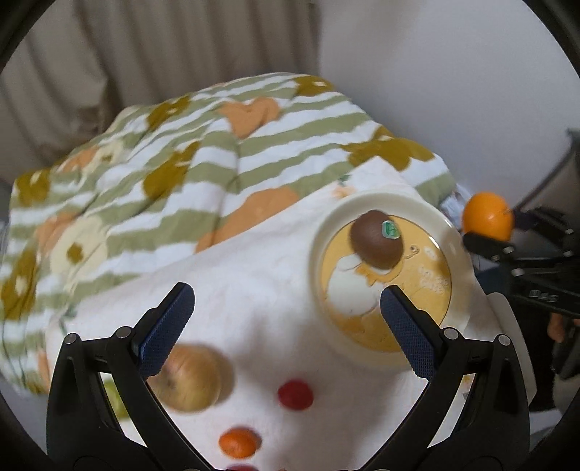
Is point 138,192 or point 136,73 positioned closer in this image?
point 138,192

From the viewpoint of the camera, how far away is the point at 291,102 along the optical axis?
29.73 inches

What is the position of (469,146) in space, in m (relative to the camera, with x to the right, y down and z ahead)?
(0.576, -0.238, 0.504)

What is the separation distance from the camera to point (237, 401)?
16.2 cm

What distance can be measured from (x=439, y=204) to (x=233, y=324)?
0.517 metres

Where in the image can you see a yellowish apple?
[190,379]

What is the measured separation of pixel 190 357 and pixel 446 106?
33.56 inches

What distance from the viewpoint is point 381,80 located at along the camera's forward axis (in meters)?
0.719

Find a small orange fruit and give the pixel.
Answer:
(239, 441)

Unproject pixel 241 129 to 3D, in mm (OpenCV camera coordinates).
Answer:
(-150, -291, 655)

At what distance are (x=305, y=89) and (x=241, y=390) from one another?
3.179 feet

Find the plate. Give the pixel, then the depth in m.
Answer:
[326, 238], 0.239 m

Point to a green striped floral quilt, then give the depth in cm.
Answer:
(163, 152), 62.8 cm

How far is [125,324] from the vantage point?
198mm

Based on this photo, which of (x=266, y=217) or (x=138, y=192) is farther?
(x=138, y=192)

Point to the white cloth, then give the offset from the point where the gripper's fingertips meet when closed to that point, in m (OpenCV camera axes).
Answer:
(236, 290), offset (-0.056, 0.038, 0.097)

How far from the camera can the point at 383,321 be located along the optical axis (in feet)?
0.644

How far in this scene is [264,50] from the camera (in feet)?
3.211

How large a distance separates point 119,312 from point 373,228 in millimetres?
316

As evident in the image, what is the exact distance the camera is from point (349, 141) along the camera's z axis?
2.043 feet

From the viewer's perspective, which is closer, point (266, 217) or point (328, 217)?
point (328, 217)

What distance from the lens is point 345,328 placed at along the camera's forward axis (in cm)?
19.5

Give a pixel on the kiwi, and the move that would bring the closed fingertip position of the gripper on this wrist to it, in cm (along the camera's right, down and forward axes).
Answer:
(377,238), offset (8.6, -1.8, 7.4)
